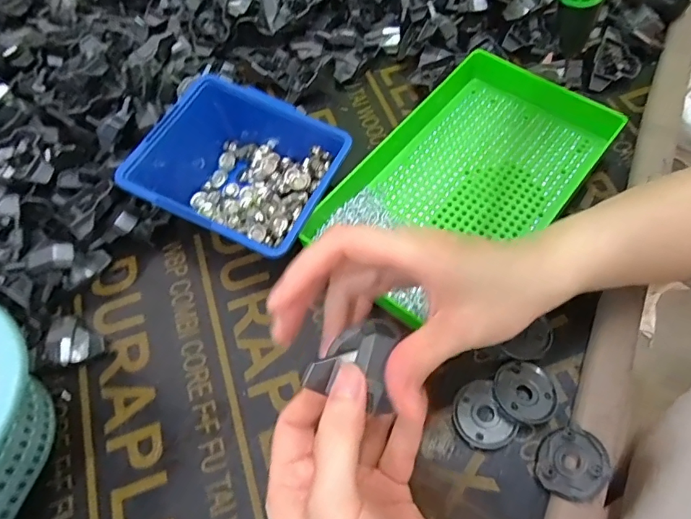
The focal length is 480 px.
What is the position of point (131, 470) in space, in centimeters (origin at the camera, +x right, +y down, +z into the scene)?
(-13.9, 13.8, 32.5)

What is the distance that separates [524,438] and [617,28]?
39.1 cm

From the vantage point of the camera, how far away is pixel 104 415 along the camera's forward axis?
13.63 inches

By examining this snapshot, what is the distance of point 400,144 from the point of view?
1.347ft

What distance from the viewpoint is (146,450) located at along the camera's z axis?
1.083 feet

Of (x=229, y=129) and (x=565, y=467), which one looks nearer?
(x=565, y=467)

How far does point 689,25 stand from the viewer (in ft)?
1.44

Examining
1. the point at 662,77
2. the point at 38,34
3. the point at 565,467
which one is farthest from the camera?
the point at 38,34

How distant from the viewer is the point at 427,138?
1.362 feet

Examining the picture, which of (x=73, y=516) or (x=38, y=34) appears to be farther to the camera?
(x=38, y=34)

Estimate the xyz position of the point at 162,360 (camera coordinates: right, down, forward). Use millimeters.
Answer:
(-133, 74, 362)

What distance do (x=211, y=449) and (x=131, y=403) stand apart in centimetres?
6.9

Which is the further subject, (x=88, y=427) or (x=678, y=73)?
(x=678, y=73)

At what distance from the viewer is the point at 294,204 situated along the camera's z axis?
0.39m

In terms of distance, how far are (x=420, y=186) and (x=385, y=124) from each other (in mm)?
87

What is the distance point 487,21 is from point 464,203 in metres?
0.21

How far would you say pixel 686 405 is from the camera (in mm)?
283

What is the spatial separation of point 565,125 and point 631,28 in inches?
5.49

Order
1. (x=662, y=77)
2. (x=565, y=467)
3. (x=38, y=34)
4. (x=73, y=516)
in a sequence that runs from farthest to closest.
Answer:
(x=38, y=34), (x=662, y=77), (x=73, y=516), (x=565, y=467)

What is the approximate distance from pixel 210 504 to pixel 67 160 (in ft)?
0.93

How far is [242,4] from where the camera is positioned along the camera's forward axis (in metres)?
0.49

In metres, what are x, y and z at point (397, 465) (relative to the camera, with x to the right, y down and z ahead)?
(0.028, 0.108, 0.247)

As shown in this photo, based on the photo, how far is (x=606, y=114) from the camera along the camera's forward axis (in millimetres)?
373
